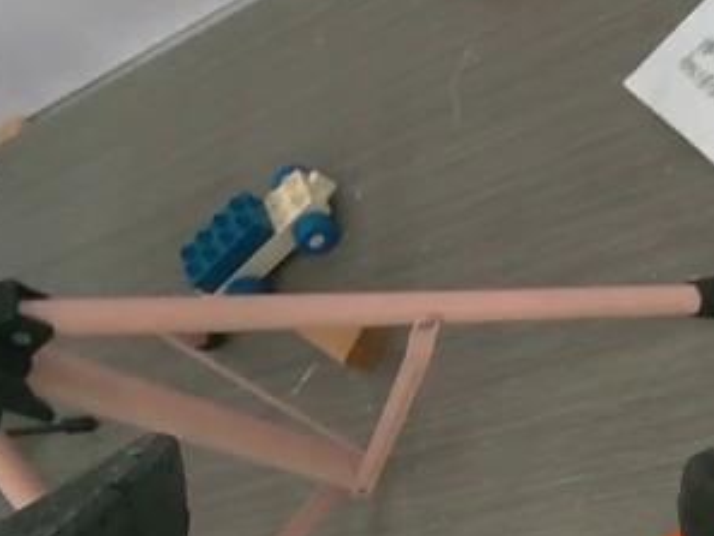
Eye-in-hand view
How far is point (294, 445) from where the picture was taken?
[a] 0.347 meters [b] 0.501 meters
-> b
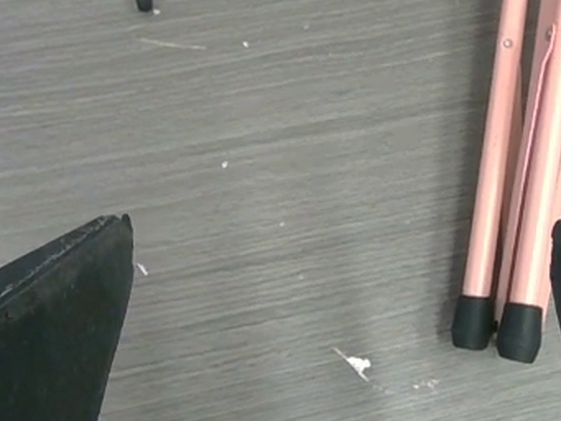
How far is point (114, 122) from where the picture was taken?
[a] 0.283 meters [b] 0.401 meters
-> b
